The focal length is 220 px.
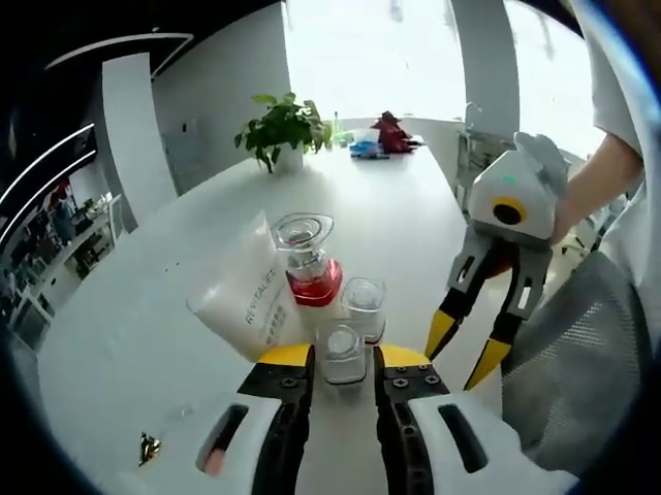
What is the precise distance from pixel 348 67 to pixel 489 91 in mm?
1446

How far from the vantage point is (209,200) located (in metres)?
0.74

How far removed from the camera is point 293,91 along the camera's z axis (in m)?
1.93

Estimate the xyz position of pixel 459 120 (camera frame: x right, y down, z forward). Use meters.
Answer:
(1.237, -1.276, 1.656)

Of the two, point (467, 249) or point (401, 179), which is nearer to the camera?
point (467, 249)

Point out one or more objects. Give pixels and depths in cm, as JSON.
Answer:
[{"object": "tube", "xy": [248, 304], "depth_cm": 8.7}]

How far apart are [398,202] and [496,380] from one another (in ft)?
1.45

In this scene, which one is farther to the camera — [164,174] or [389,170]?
[164,174]

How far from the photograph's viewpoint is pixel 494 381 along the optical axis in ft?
0.52

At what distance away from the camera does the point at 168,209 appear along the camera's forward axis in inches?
30.30

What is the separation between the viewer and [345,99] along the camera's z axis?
1.90 m

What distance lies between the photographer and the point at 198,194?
2.800 feet

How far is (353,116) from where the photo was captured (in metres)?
2.00

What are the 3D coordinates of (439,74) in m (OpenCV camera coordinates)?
(1.025, -1.703, 1.461)

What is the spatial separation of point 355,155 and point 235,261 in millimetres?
969

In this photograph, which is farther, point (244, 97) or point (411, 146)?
point (244, 97)

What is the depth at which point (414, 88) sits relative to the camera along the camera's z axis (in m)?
1.64

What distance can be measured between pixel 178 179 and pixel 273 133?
9.944ft
